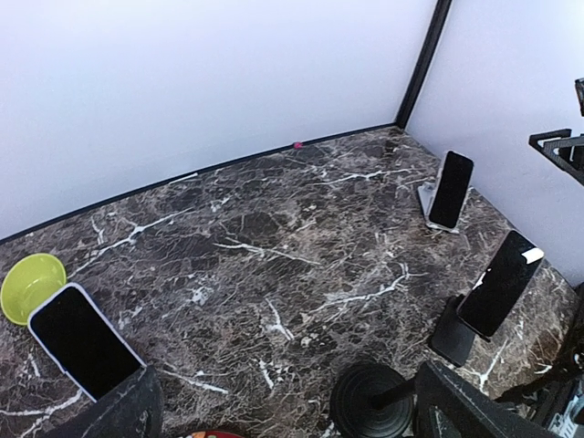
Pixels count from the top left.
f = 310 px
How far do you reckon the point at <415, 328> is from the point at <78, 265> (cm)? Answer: 52.7
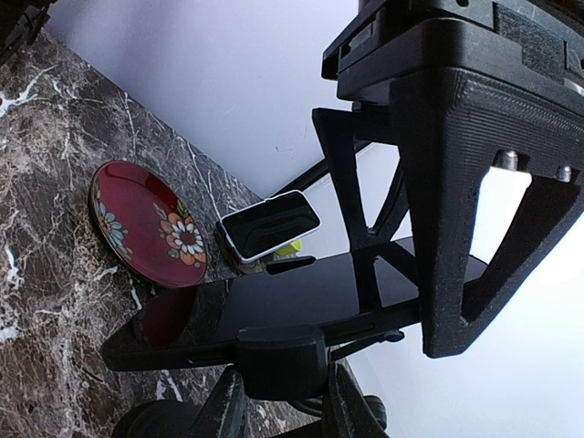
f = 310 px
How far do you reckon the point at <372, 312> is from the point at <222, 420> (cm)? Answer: 5.3
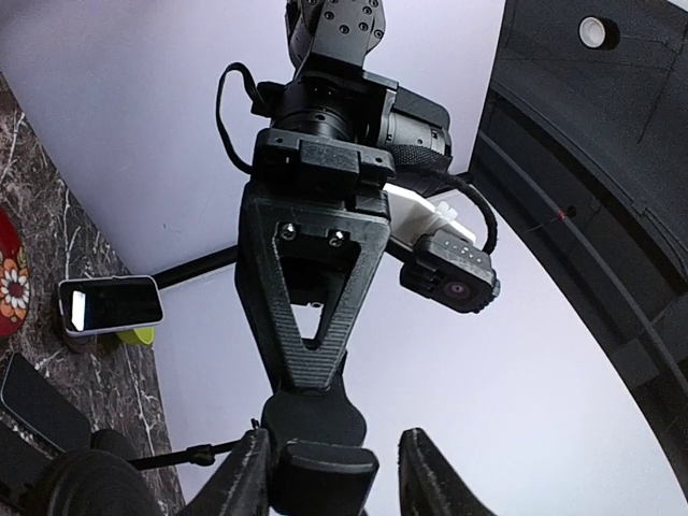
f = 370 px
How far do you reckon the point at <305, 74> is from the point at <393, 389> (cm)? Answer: 61.4
